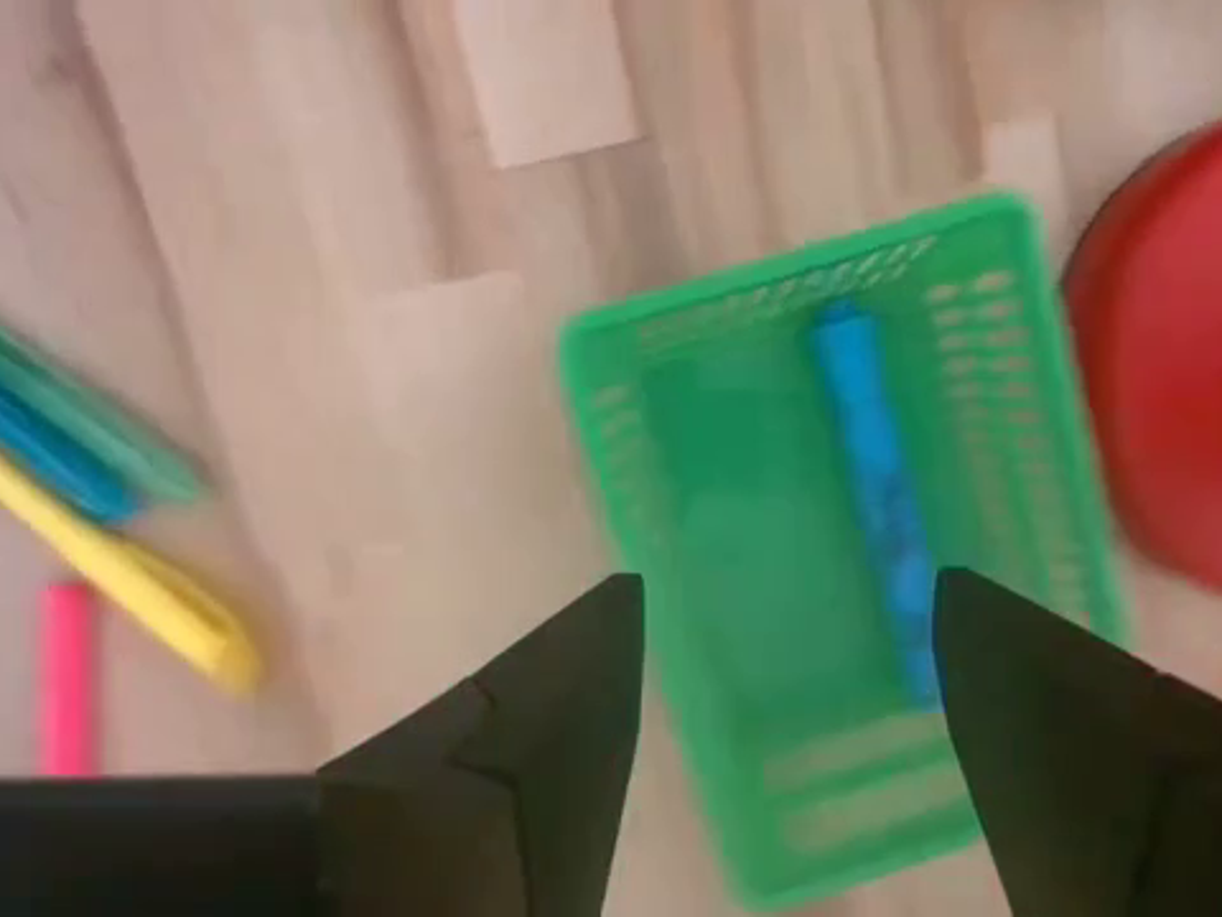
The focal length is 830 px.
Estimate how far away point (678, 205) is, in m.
0.234
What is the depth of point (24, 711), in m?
0.234
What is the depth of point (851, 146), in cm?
23.7
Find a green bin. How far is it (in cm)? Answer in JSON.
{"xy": [838, 533], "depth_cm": 24.9}
